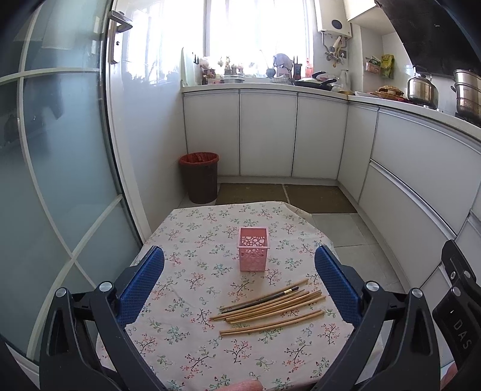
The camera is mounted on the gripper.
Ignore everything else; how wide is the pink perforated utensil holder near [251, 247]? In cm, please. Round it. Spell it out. seven centimetres
